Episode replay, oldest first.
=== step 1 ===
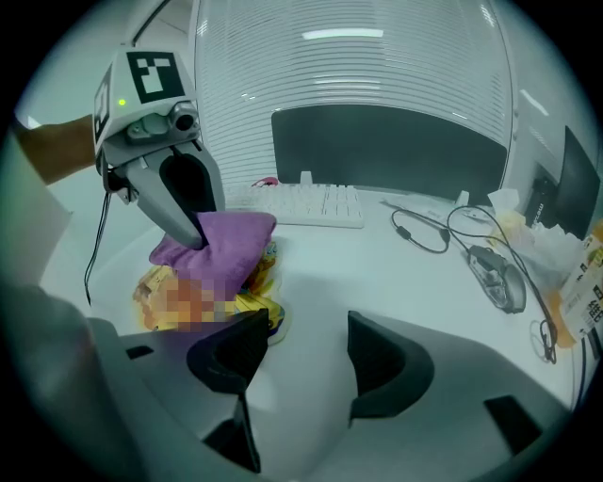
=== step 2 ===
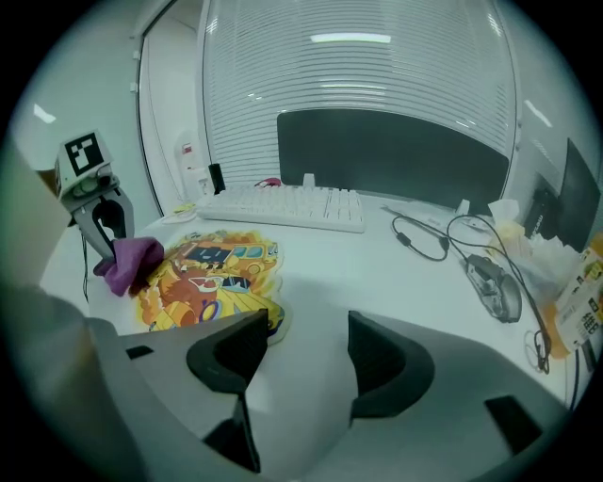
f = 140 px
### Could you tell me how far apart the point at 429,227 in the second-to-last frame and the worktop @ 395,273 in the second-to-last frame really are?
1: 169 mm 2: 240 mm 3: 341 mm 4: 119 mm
1: 169 mm

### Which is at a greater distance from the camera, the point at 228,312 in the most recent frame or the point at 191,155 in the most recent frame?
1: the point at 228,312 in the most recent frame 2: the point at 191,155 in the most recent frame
2: the point at 191,155 in the most recent frame

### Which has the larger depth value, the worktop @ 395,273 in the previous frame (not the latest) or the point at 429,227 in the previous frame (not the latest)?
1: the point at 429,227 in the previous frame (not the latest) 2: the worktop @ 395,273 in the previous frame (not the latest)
1: the point at 429,227 in the previous frame (not the latest)

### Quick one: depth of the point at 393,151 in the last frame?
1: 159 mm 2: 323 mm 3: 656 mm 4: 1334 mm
2: 323 mm

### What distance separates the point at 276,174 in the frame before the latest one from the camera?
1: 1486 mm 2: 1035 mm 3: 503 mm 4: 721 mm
3: 503 mm

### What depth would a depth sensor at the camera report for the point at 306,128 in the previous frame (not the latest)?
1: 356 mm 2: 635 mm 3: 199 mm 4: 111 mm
1: 356 mm

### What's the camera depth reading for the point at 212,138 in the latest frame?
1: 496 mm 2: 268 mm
1: 496 mm

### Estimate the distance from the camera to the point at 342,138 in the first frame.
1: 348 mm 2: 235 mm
1: 348 mm

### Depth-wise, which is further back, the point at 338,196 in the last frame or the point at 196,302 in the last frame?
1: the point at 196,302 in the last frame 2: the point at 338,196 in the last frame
2: the point at 338,196 in the last frame

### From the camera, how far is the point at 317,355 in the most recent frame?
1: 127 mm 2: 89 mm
2: 89 mm

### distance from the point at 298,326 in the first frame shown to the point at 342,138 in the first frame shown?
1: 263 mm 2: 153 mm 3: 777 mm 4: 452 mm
4: 452 mm

